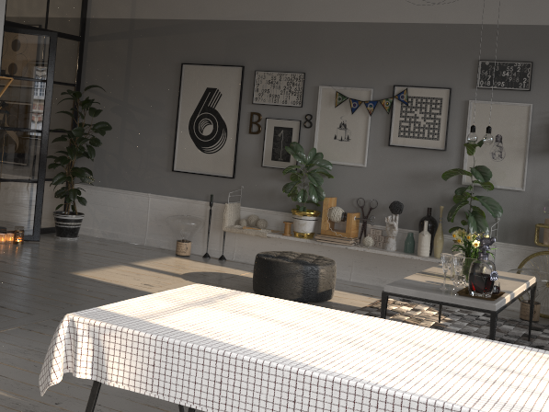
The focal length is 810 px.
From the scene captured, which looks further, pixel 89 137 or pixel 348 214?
pixel 89 137

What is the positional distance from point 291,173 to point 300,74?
1040mm

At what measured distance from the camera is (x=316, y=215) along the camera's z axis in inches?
324

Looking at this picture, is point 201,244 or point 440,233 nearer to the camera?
point 440,233

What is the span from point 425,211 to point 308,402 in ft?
19.3

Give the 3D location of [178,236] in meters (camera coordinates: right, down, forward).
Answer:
(-1.03, 0.33, 8.82)

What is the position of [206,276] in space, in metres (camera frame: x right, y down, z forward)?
(-0.65, 0.67, 7.86)

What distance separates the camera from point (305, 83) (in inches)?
334

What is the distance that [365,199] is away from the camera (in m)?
8.23

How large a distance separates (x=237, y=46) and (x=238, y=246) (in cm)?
218

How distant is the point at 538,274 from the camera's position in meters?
6.99

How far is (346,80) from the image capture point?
827 centimetres

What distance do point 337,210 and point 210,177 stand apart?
66.0 inches

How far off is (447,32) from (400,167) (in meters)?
1.39

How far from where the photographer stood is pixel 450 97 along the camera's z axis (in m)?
7.76

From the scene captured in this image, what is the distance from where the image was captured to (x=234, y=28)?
884 centimetres

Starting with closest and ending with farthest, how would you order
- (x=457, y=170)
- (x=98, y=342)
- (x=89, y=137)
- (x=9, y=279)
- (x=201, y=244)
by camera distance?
(x=98, y=342) → (x=9, y=279) → (x=457, y=170) → (x=201, y=244) → (x=89, y=137)

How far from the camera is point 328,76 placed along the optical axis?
27.4 feet

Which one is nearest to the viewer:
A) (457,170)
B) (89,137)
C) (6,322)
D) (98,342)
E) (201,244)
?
(98,342)

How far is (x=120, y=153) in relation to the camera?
378 inches

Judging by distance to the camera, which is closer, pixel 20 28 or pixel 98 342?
pixel 98 342

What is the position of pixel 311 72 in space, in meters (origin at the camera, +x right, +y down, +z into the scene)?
(0.39, -1.40, 8.44)

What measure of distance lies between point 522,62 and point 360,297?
8.61 feet
